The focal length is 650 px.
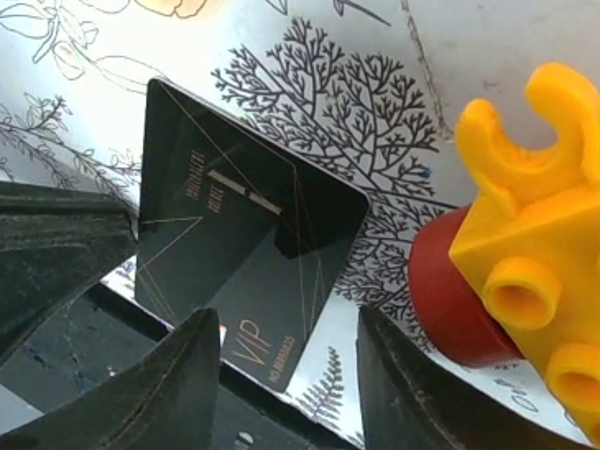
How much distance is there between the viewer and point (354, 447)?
19.7cm

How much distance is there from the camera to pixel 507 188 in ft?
0.278

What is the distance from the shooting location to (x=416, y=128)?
0.371 ft

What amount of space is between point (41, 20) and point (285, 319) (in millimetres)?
90

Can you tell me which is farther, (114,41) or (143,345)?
(143,345)

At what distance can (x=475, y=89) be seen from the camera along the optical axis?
4.07 inches

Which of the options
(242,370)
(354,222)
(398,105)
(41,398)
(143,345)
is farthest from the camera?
(41,398)

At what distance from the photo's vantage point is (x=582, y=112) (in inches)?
2.95

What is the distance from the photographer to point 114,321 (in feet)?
0.730

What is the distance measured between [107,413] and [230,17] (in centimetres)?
7.2

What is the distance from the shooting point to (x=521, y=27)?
0.094 meters

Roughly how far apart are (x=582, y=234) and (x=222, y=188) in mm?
86

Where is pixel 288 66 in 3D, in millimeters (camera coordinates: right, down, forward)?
(-2, -29, 118)

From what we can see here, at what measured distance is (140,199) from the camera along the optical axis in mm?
164

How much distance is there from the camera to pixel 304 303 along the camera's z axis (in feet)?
0.515

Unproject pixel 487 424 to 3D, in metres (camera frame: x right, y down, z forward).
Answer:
(0.024, 0.026, 0.082)

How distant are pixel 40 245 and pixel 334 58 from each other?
80mm

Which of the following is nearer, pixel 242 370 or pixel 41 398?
pixel 242 370

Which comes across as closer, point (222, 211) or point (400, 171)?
point (400, 171)

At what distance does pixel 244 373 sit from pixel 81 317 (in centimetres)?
7.5

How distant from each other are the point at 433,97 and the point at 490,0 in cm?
1.9

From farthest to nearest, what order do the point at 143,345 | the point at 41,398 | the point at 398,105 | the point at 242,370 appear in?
the point at 41,398 > the point at 143,345 > the point at 242,370 > the point at 398,105

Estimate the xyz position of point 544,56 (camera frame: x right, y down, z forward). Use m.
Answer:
(0.036, -0.025, 0.095)
